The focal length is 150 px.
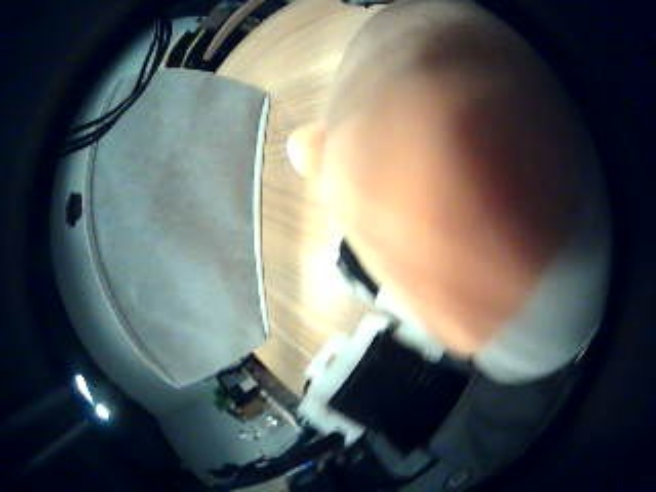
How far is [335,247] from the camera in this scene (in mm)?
97

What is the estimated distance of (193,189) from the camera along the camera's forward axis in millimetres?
89

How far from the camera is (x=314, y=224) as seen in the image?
0.104 metres

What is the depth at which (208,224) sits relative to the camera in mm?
106

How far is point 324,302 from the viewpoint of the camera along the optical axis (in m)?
0.114

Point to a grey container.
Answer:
[175, 226]

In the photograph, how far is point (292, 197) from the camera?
0.372ft

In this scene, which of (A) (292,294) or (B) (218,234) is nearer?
(B) (218,234)

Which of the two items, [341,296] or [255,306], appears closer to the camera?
[341,296]

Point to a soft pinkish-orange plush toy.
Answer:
[462,175]

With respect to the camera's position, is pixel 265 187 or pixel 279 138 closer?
pixel 279 138

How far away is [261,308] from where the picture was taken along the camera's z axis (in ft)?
0.588

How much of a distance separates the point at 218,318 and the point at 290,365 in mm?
143

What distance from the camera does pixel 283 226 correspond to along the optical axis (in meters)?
0.126

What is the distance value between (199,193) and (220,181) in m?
0.020

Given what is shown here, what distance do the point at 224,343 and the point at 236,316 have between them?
42 millimetres

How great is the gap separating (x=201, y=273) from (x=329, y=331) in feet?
0.398

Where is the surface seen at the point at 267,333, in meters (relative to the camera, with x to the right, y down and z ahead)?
(-0.087, 0.138, 0.200)

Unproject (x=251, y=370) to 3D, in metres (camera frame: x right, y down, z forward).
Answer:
(-1.094, 1.903, 1.680)
